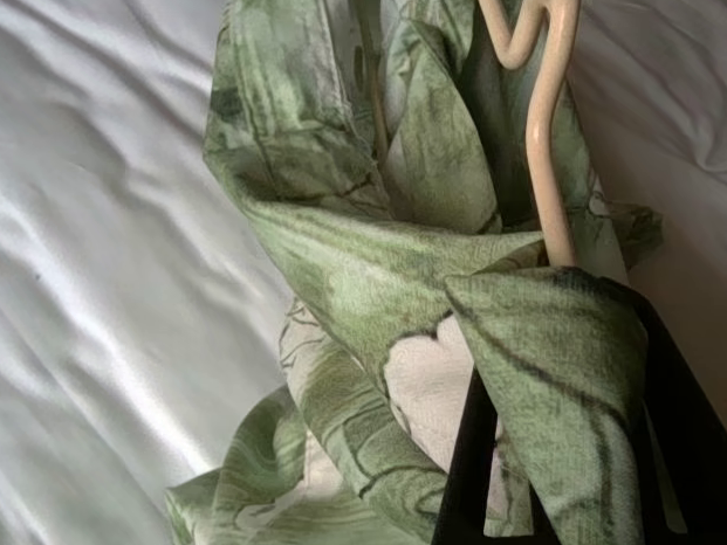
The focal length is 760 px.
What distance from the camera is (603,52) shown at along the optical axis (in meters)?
0.500

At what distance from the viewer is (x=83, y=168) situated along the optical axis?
1.283ft

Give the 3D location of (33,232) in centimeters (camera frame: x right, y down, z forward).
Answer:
(-14.5, -1.7, 37.3)

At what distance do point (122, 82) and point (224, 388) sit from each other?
0.567 ft

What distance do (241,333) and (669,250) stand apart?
0.833 feet

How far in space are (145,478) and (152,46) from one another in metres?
0.229

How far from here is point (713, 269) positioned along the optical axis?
1.431 feet

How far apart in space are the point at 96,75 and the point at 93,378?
162 mm

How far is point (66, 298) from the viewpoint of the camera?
362mm

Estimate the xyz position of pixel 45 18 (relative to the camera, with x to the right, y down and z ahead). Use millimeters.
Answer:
(-157, -128, 431)

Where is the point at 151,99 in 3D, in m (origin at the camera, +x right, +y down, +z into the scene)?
(-0.104, -0.086, 0.417)

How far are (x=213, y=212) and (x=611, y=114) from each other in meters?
0.256

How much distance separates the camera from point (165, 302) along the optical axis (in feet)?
1.199

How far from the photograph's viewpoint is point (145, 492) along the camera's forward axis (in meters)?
0.329

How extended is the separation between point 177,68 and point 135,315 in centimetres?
14.2

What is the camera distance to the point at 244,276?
37.6 cm

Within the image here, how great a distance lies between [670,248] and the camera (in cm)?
43.8

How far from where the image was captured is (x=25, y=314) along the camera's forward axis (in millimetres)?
357
